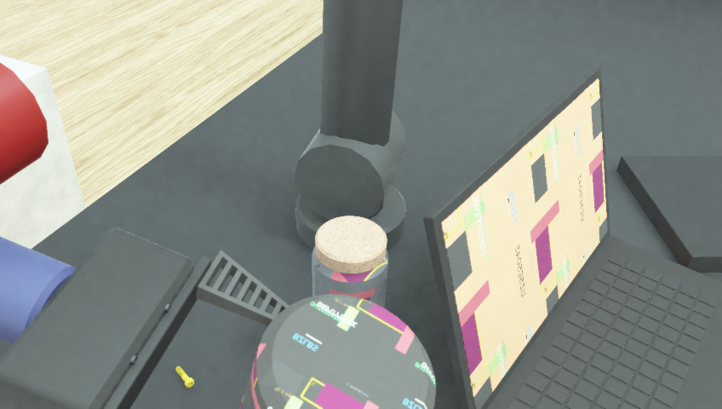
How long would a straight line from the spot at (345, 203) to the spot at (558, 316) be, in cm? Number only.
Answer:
24.1
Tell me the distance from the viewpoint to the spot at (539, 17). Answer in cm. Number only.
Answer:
131.9
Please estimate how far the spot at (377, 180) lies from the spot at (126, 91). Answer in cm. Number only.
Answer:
217.1
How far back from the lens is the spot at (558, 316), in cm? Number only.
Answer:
62.7
